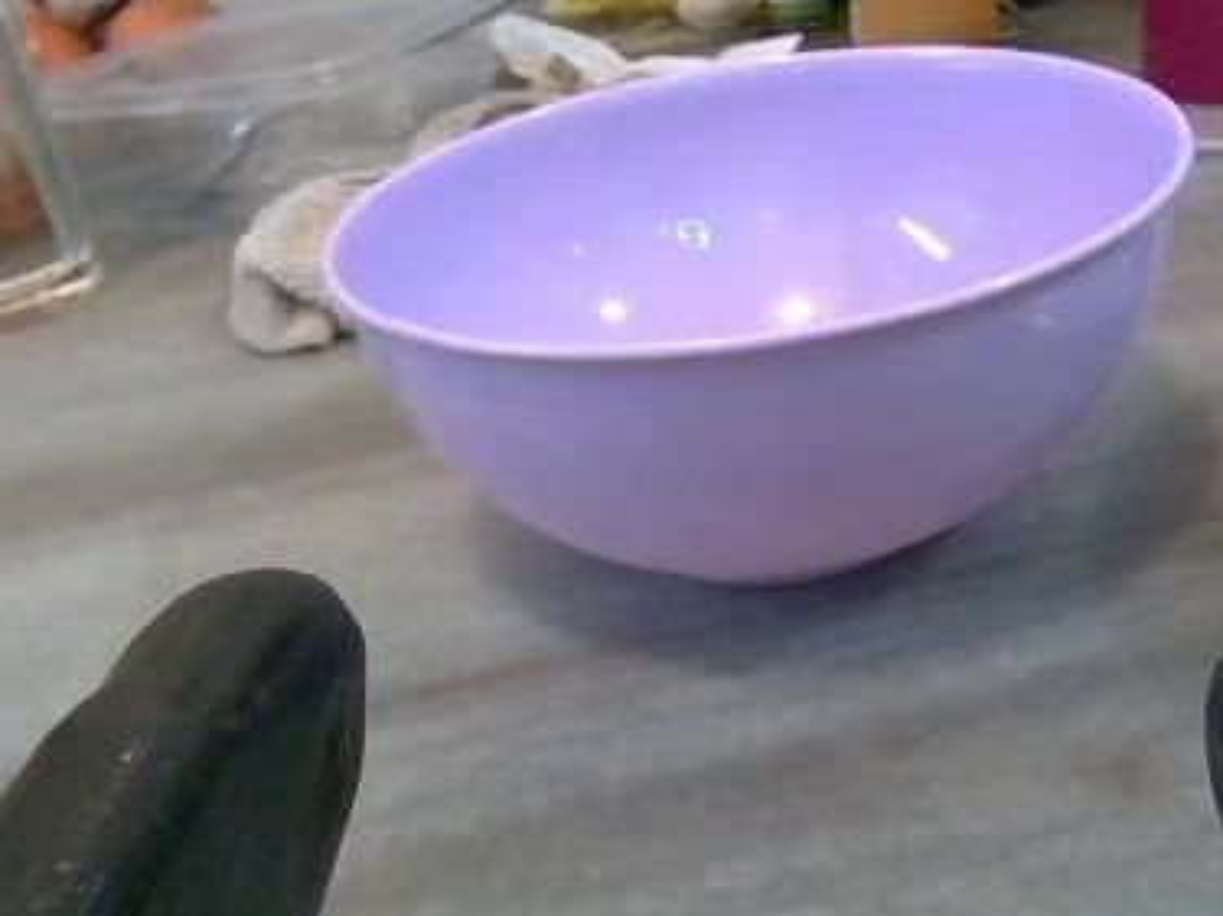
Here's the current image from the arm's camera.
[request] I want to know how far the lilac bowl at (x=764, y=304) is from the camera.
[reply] 10.7 inches
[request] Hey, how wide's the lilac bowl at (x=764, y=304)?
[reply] 4.5 inches
